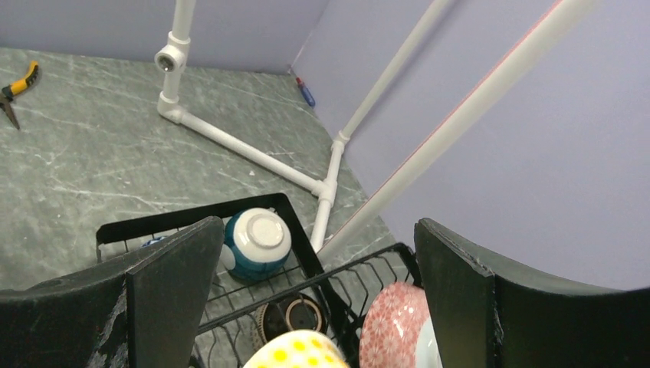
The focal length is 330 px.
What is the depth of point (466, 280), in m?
0.093
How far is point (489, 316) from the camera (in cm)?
7.9
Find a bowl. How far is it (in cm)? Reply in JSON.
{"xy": [256, 251], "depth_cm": 48.4}
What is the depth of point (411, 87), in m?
0.713
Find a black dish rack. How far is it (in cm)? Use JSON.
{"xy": [218, 349], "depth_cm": 45.7}
